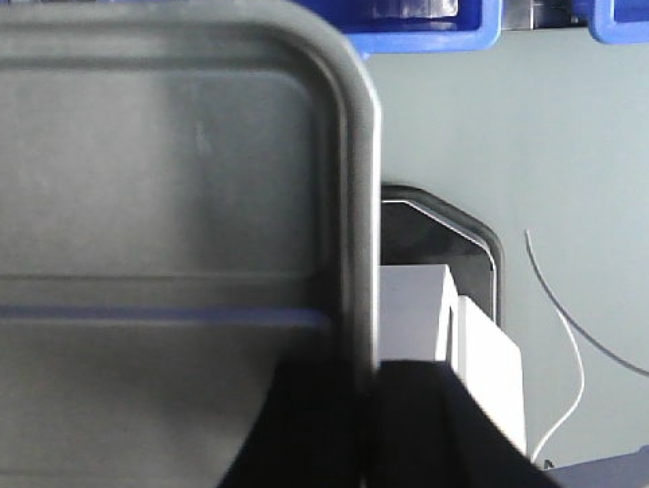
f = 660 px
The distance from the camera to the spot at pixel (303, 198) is 12cm.
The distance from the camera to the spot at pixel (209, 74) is 11cm.
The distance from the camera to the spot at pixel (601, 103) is 93cm.
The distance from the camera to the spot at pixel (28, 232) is 13cm.
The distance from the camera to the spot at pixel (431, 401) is 10cm.
